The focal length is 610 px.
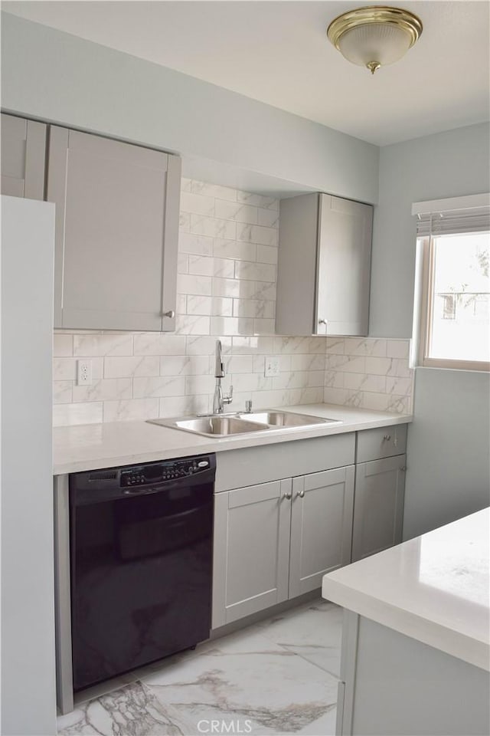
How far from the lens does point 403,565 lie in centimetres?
136

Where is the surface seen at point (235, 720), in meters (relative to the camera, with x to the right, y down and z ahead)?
(-0.03, 1.26, 2.20)

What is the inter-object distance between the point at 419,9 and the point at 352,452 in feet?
6.60

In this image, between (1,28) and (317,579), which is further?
(317,579)

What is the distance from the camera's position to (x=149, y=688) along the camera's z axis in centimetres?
237

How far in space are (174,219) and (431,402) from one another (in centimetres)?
179

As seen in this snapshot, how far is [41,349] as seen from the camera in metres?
1.91

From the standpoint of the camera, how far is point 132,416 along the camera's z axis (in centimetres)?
304

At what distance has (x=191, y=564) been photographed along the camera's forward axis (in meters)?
2.52

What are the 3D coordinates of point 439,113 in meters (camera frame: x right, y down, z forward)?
(0.99, -1.29, 3.12)

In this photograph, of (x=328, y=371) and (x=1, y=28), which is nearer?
(x=1, y=28)

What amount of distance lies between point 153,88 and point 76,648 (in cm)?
222

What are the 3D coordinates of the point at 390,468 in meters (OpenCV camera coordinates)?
(0.83, 0.57, 3.49)

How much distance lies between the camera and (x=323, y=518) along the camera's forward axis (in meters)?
3.10

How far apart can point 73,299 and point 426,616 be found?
1.81 metres

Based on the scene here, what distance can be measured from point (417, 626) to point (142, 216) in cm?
201

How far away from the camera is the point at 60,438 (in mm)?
2523

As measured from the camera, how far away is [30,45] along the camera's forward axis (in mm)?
2244

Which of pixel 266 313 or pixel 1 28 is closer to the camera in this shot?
pixel 1 28

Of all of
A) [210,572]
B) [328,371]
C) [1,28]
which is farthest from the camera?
[328,371]

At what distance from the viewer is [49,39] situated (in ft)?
7.51

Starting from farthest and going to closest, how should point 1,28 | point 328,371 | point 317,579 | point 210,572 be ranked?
point 328,371 > point 317,579 > point 210,572 > point 1,28

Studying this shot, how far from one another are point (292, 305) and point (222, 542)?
1.47m
